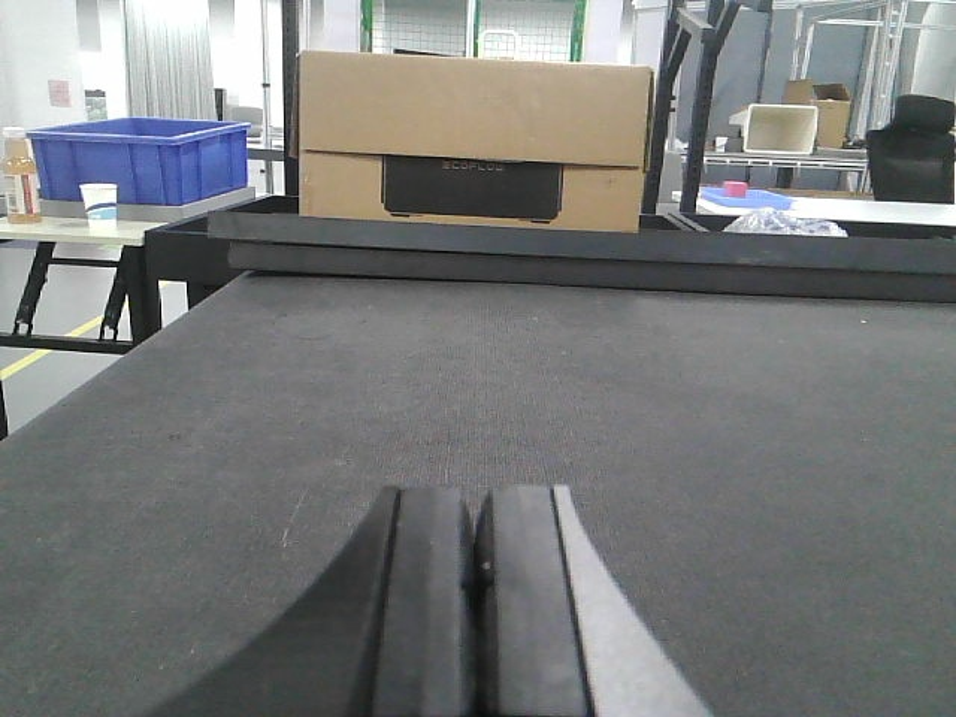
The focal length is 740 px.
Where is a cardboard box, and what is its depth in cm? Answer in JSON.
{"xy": [445, 141], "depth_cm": 94.3}
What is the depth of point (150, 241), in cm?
131.7
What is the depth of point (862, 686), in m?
0.318
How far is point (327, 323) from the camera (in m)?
0.785
